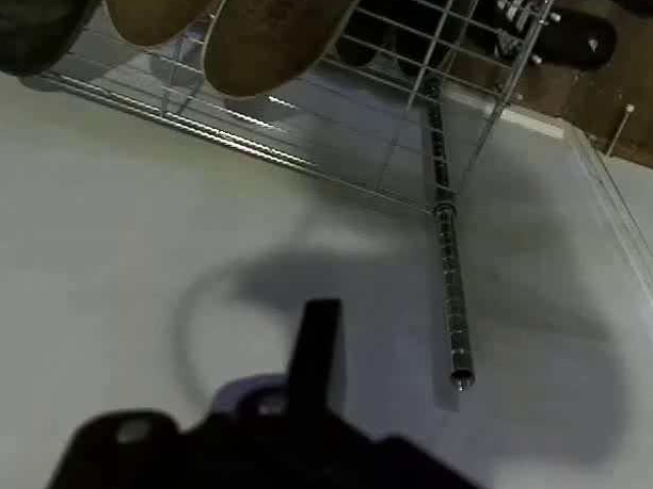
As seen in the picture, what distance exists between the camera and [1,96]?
837mm

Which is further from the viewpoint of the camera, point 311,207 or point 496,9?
point 496,9

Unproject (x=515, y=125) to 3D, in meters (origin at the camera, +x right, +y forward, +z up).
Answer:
(0.332, 1.345, 0.209)

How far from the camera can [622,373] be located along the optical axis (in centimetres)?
74.4

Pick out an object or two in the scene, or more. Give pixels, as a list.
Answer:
- wire shoe rack [227,140]

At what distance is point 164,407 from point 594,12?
106.9 centimetres

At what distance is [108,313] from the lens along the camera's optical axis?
0.604 meters

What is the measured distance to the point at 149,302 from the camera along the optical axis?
62.7 centimetres

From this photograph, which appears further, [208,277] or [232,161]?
[232,161]

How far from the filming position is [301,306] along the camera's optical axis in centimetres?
67.8

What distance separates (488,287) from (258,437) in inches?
28.46

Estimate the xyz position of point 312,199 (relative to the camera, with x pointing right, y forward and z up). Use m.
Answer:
(-0.014, 0.853, 0.048)

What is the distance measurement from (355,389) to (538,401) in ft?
0.570

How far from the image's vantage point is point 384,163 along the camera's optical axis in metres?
0.925

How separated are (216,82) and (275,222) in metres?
0.145

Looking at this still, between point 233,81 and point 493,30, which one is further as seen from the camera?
point 493,30

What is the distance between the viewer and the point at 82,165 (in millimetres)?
771

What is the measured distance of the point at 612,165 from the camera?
1.348m
